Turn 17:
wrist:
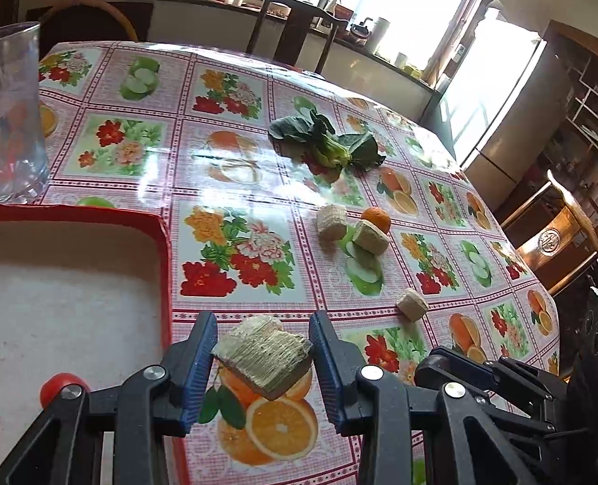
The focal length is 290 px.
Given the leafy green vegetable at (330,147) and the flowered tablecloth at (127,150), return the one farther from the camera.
The leafy green vegetable, it's more distant.

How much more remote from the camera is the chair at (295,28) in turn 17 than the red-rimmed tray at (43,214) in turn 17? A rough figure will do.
The chair at (295,28) in turn 17 is farther by 97 cm.

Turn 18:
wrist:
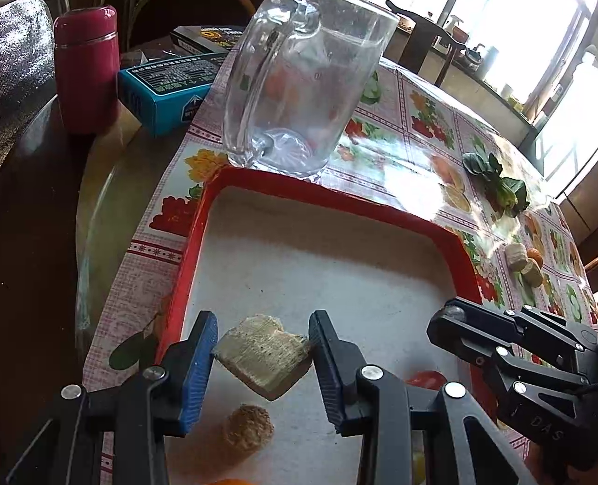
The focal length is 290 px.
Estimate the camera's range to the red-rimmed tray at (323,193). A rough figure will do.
Somewhere near 19 cm.

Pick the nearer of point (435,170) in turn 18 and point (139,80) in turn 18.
Point (139,80) in turn 18, it seems.

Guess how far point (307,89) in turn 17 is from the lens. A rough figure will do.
Depth: 44 cm.

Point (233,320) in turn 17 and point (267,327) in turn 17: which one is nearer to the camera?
Point (267,327) in turn 17 is the nearer one.

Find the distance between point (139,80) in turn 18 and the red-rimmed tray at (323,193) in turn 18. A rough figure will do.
It comes to 19 cm.

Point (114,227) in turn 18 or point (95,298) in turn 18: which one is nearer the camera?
Point (95,298) in turn 18 is the nearer one.

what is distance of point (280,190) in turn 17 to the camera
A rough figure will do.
I'd estimate 30 cm.

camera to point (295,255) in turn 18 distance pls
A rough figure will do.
Estimated at 18 cm.

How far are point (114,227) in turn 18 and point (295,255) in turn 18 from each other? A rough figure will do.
I'd say 12 cm.

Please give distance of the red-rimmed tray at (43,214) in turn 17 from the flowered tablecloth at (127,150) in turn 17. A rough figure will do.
I get 13 cm.

